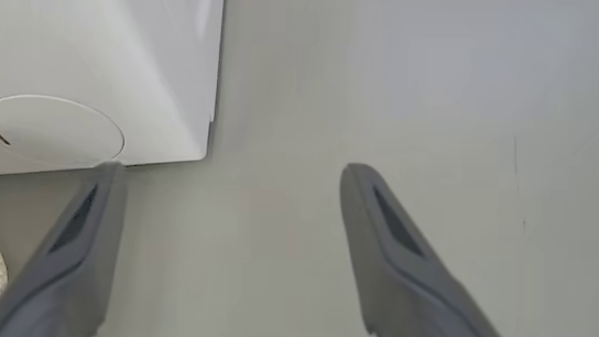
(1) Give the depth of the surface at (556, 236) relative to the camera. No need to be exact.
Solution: ~37 centimetres
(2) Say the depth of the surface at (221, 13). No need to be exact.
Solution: ~50 centimetres
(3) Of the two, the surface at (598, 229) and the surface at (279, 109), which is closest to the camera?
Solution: the surface at (598, 229)
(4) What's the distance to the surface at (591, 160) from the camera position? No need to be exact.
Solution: ~40 centimetres
